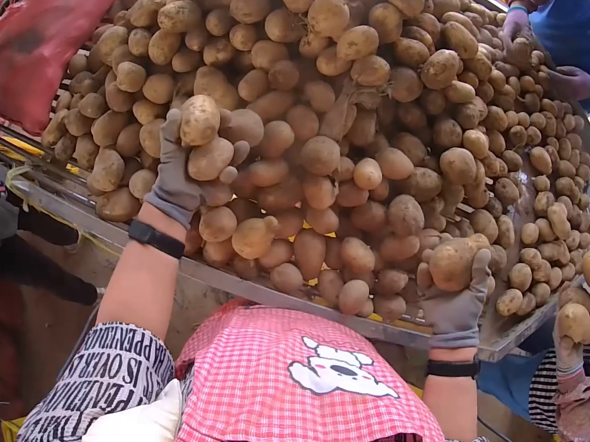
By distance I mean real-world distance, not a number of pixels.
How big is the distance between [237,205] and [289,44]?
0.867ft

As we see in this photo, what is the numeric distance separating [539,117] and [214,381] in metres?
0.897

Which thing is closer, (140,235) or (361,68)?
(140,235)

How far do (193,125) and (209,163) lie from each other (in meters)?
0.049

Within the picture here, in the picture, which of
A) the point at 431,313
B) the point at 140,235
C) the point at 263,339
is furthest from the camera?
the point at 431,313

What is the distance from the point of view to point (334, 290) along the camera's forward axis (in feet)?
1.666

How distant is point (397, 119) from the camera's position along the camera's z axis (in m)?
0.524

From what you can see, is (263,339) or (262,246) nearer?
(263,339)

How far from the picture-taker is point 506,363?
701 millimetres

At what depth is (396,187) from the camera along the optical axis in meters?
0.507

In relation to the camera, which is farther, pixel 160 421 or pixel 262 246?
pixel 262 246

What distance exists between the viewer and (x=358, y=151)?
0.510 meters

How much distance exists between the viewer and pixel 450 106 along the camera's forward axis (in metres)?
0.506

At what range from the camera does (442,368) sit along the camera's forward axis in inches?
14.18

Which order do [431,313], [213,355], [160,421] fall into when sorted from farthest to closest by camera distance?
[431,313] > [213,355] > [160,421]

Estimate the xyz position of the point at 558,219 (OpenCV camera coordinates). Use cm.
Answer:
(59.9, -0.1, 54.8)

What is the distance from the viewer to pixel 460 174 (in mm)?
473

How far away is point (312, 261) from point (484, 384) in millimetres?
784

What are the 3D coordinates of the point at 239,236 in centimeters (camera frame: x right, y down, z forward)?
(-8.2, 2.4, 46.8)

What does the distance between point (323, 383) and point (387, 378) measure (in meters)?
0.080

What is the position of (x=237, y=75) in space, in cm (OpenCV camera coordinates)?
(-9.9, -24.3, 49.2)

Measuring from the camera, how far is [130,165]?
0.503m

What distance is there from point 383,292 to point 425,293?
3.82 inches
